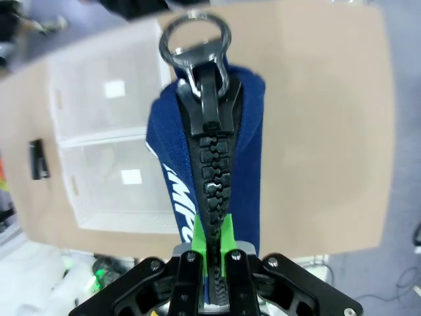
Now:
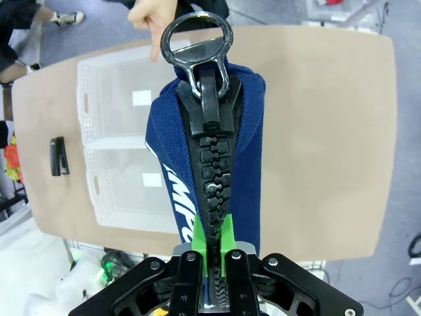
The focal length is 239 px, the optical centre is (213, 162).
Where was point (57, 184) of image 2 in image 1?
[38, 189]
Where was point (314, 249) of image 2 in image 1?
[314, 242]
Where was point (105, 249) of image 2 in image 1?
[95, 255]
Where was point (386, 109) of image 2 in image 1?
[381, 83]
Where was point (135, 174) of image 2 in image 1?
[114, 171]
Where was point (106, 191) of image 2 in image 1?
[85, 192]
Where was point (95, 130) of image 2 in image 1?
[70, 127]
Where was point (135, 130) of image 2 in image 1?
[111, 124]
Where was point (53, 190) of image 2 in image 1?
[36, 195]
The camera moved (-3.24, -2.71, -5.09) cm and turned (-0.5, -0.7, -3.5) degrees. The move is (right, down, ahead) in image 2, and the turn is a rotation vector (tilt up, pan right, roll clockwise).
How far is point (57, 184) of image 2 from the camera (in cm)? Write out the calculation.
Match in image 1: (38, 189)
Lens distortion: too large to triangulate
Estimated depth: about 65.9 cm
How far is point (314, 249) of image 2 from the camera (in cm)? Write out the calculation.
Match in image 1: (314, 242)
Lens distortion: too large to triangulate
Estimated depth: about 57.6 cm
